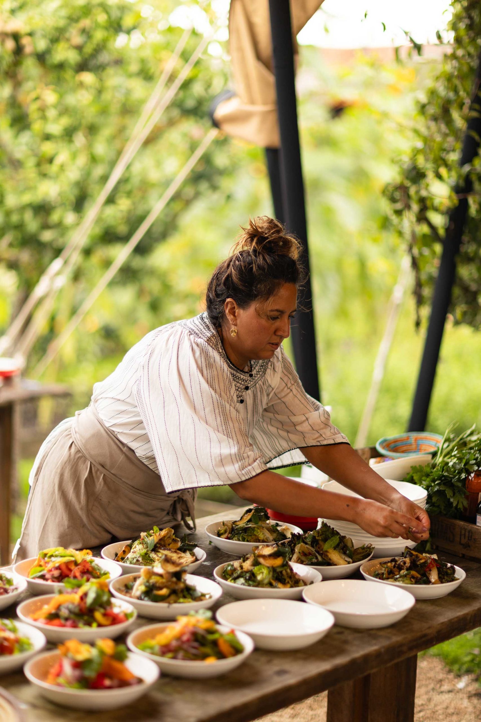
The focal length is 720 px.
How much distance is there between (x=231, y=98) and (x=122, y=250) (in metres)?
3.15

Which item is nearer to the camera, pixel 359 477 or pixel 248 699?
pixel 248 699

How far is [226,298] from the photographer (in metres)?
1.89

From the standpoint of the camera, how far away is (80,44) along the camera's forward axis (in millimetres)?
5254

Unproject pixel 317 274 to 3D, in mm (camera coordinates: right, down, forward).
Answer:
(851, -945, 7855)

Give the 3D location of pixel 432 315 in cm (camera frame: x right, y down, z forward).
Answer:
(91, -21, 338)

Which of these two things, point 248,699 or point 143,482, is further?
point 143,482

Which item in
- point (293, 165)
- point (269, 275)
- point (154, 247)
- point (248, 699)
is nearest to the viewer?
point (248, 699)

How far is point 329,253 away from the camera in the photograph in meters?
7.64

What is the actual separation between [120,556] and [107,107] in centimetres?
451

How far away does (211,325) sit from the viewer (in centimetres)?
193

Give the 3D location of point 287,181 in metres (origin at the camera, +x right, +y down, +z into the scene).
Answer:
(0.18, -0.69, 2.77)

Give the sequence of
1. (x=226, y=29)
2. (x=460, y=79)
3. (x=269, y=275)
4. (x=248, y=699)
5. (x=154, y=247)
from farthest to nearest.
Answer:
1. (x=154, y=247)
2. (x=226, y=29)
3. (x=460, y=79)
4. (x=269, y=275)
5. (x=248, y=699)

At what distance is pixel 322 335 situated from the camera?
8070 millimetres

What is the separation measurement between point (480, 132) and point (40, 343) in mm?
4692

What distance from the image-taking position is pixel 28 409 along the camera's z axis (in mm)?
7027

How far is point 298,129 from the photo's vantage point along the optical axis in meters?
2.77

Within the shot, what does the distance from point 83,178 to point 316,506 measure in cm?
445

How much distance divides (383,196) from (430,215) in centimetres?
303

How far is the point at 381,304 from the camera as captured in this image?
809 centimetres

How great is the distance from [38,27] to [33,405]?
138 inches

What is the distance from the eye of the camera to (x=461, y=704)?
2943 mm

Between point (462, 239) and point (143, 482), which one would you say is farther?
point (462, 239)
